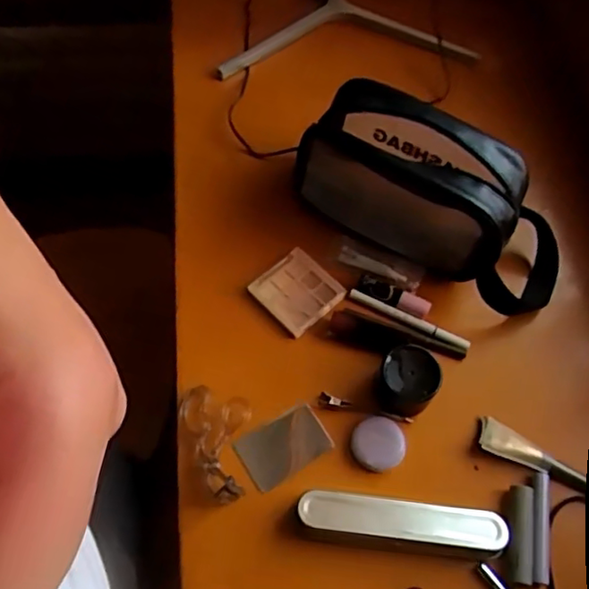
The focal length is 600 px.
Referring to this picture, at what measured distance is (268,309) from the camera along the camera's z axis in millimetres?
586

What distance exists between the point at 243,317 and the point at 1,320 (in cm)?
47.3

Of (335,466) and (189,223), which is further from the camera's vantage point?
(189,223)

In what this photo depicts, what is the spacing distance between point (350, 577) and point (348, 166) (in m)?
0.35

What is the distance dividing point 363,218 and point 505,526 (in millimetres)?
305

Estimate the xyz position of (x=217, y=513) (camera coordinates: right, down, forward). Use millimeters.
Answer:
(-64, 181, 499)

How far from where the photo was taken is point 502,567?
0.49 meters

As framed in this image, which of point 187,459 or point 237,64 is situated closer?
point 187,459

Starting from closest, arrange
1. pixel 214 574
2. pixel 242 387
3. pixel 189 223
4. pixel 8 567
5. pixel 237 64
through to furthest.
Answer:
pixel 8 567
pixel 214 574
pixel 242 387
pixel 189 223
pixel 237 64

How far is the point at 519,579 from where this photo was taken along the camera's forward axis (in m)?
0.47

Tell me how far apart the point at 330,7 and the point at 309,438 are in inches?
22.00

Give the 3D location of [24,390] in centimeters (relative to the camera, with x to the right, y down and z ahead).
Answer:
(-5.0, 1.8, 11.2)

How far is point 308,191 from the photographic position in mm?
621

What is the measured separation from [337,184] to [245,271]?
0.12m

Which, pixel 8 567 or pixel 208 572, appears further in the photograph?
pixel 208 572

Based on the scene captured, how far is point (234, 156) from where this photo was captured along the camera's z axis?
674mm

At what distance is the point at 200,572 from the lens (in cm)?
47.9

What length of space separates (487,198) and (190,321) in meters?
0.30

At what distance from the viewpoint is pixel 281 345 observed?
57.5 centimetres

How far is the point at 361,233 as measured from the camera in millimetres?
620

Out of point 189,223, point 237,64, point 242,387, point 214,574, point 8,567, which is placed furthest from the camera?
point 237,64

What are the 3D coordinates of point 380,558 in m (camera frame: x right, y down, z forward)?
(0.069, 0.212, 0.485)

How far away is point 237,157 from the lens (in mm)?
674
